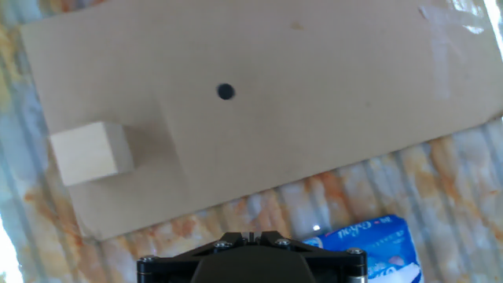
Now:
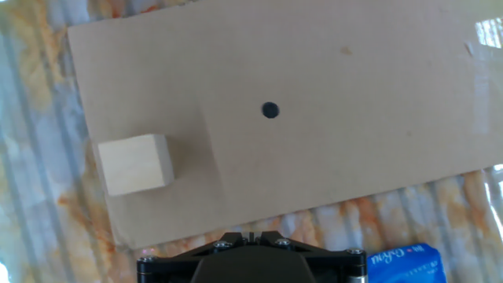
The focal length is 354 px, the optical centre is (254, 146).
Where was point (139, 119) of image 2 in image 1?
[96, 111]
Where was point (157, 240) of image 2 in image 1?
[123, 229]
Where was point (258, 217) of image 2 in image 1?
[222, 200]
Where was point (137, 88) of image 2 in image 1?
[92, 80]
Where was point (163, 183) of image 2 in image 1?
[116, 170]
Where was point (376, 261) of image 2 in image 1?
[342, 235]
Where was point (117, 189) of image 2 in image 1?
[71, 179]
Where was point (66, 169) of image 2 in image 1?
[29, 166]
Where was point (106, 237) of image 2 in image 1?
[73, 230]
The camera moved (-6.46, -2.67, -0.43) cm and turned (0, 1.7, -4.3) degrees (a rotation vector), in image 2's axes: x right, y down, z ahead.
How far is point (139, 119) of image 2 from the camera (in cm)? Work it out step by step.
In image 1: (96, 111)
Lens distortion: small
With the camera's turn undone = (96, 111) rotated by (0, -1.7, 4.3) degrees = (86, 98)
Shift in x = 86 - 139 = -53 px
Pixels from centre = 86 - 254 = -168 px
Depth = (focal length × move right - pixels from centre × move ahead) / shift = (354 × (-6.46) - (-168) × (-0.43)) / (-53) = (-2286.84 - 72.24) / (-53) = -2359.08 / (-53) = 44.5 cm
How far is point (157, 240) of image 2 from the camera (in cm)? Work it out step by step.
In image 1: (123, 229)
Lens distortion: small
With the camera's turn undone = (123, 229) rotated by (0, -1.7, 4.3) degrees = (105, 219)
Shift in x = 105 - 157 = -52 px
Pixels from centre = 105 - 254 = -149 px
Depth = (focal length × move right - pixels from centre × move ahead) / shift = (354 × (-6.46) - (-149) × (-0.43)) / (-52) = (-2286.84 - 64.07) / (-52) = -2350.91 / (-52) = 45.2 cm
